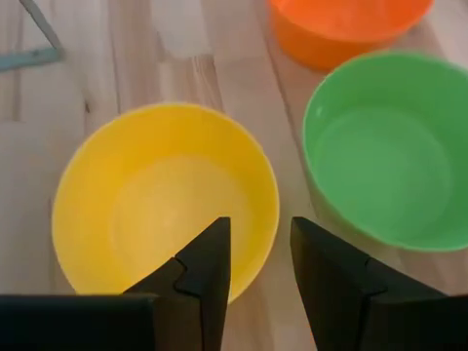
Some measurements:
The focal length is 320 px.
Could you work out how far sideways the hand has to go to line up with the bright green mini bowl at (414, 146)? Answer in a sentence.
To be in line with the bright green mini bowl at (414, 146), the fingertips should slide 111 millimeters to the right.
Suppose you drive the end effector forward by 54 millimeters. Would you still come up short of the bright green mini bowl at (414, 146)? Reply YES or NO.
YES
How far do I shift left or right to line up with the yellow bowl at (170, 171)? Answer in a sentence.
To be in line with the yellow bowl at (170, 171), the fingertips should slide 54 millimeters to the left.
